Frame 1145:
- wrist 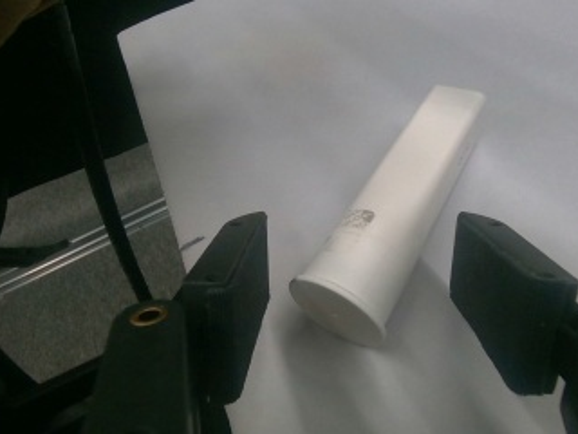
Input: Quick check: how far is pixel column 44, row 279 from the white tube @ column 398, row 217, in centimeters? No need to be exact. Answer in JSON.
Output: {"estimate_cm": 121}
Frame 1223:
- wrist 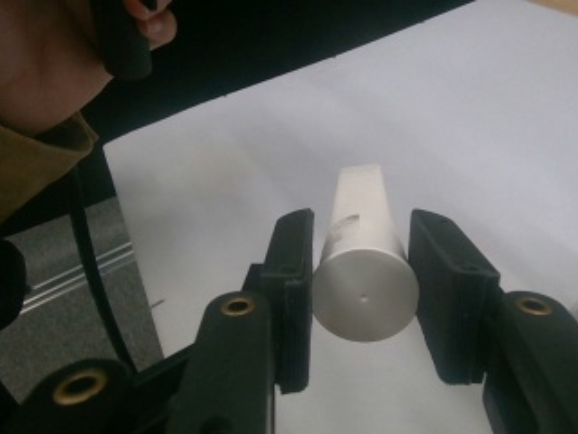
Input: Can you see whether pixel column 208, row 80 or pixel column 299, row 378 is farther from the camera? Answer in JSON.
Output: {"estimate": "pixel column 208, row 80"}
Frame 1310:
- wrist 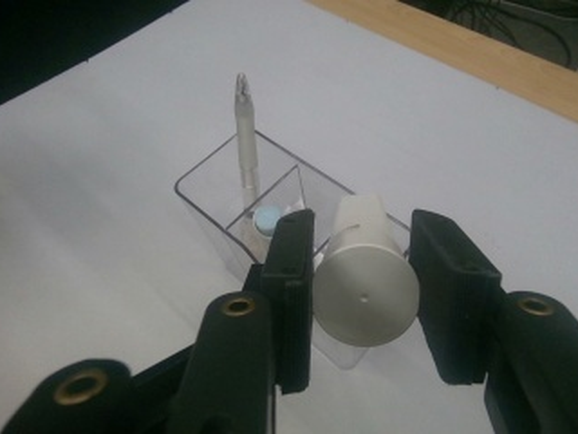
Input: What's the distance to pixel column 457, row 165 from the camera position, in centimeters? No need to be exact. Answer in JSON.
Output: {"estimate_cm": 34}
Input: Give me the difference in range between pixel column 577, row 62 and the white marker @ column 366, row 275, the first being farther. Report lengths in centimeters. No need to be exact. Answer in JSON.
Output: {"estimate_cm": 129}
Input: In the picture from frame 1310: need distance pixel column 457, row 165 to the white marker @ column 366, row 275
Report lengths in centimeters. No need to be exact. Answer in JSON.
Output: {"estimate_cm": 29}
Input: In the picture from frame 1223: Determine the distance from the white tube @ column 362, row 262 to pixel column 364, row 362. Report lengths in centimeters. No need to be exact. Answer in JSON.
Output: {"estimate_cm": 13}
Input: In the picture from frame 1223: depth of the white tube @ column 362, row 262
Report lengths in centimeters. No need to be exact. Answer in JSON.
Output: {"estimate_cm": 8}
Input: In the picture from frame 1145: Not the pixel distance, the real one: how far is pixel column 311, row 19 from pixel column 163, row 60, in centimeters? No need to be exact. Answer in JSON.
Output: {"estimate_cm": 9}
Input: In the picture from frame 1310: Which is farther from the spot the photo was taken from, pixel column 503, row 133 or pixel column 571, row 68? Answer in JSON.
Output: {"estimate": "pixel column 571, row 68"}
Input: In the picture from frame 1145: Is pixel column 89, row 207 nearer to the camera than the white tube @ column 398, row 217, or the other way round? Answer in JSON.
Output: {"estimate": "white tube @ column 398, row 217"}
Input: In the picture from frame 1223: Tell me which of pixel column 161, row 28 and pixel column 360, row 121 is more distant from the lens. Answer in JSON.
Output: {"estimate": "pixel column 360, row 121"}
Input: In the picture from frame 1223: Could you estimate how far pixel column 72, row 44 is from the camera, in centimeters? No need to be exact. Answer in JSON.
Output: {"estimate_cm": 21}
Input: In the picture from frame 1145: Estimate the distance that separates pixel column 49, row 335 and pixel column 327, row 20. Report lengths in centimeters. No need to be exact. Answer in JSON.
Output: {"estimate_cm": 104}
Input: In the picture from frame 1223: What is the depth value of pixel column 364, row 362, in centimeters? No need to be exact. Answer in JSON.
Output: {"estimate_cm": 19}
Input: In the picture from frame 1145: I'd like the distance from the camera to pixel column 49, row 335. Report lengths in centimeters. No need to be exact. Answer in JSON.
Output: {"estimate_cm": 98}
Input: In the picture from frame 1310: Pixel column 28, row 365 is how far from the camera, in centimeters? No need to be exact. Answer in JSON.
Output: {"estimate_cm": 29}
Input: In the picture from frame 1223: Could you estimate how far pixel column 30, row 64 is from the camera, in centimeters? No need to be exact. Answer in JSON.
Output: {"estimate_cm": 19}
